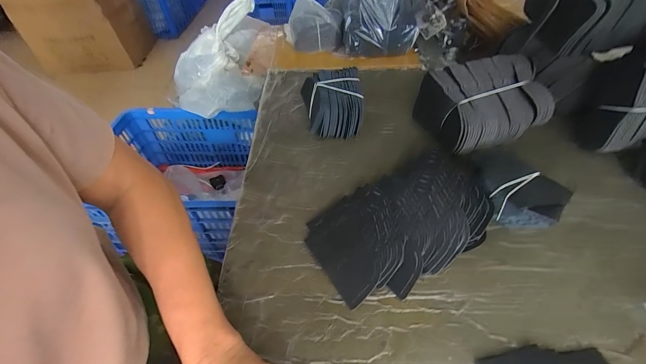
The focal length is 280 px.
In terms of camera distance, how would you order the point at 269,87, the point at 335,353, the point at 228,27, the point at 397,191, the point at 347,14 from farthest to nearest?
the point at 228,27 → the point at 347,14 → the point at 269,87 → the point at 397,191 → the point at 335,353

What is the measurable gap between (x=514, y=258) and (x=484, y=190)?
4.05 inches

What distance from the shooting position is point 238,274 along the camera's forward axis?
1.177 feet

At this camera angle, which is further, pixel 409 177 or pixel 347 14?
pixel 347 14

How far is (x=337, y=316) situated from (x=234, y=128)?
82.0 cm

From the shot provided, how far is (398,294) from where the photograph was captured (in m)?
0.35

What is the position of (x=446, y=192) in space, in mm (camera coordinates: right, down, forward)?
(179, 15, 404)

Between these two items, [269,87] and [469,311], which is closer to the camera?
[469,311]

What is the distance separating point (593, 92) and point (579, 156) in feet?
0.41

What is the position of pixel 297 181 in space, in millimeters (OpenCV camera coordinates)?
(-42, -1, 468)

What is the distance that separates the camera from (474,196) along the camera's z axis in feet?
1.36

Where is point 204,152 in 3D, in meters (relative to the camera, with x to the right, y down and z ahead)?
(-0.451, -0.112, 1.062)

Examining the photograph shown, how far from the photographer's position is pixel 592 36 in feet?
1.69

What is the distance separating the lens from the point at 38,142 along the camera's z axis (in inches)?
7.67

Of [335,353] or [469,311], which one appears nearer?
[335,353]

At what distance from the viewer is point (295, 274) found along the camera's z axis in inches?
14.34

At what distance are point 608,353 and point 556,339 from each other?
0.182 feet

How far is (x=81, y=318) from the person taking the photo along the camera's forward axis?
196mm

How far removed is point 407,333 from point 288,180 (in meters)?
0.28

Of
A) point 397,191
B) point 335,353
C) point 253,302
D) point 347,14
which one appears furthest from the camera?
point 347,14

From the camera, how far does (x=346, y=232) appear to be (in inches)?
15.37

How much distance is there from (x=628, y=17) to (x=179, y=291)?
0.84 metres

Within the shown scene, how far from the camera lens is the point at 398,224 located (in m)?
0.39
